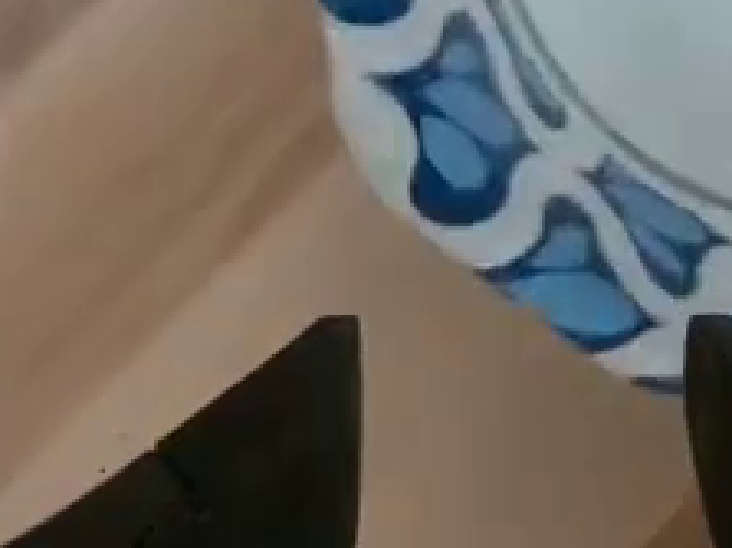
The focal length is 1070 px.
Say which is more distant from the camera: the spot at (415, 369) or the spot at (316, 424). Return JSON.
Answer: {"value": "spot at (415, 369)"}
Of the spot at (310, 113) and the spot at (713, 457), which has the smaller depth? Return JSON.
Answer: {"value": "spot at (713, 457)"}
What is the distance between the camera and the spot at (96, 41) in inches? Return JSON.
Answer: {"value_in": 7.2}
